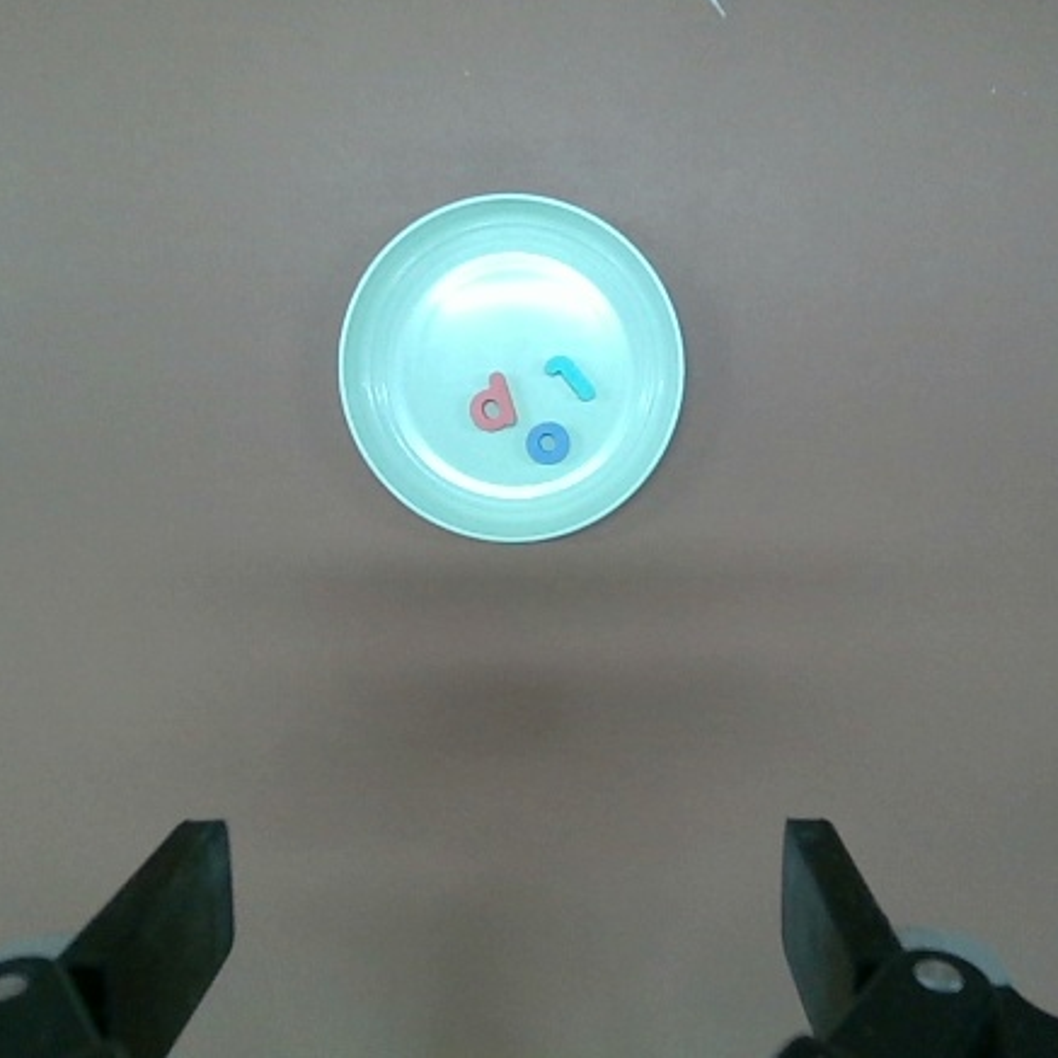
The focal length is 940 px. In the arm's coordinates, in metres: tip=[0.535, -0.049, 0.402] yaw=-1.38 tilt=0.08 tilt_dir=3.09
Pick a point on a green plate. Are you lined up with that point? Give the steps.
Green plate: pixel (509, 337)
Where the gripper would land: (565, 480)
Offset right in the image ~ -0.031 m
Offset up in the image ~ 0.083 m
Image right, in the arm's axes = (cos(yaw), sin(yaw)) = (cos(-1.38), sin(-1.38)) = (0.190, -0.982)
Image up, in the arm's axes = (-sin(yaw), cos(yaw)) = (0.982, 0.190)
Move = offset right * image right + offset up * image up = -0.031 * (0.190, -0.982) + 0.083 * (0.982, 0.190) = (0.076, 0.046) m
New position = tip + move = (0.535, -0.049) + (0.076, 0.046) = (0.611, -0.003) m
Distance to move = sqrt(0.076**2 + 0.046**2) = 0.089 m
Lined up (within 0.02 m)? 0.089 >= 0.02, so no
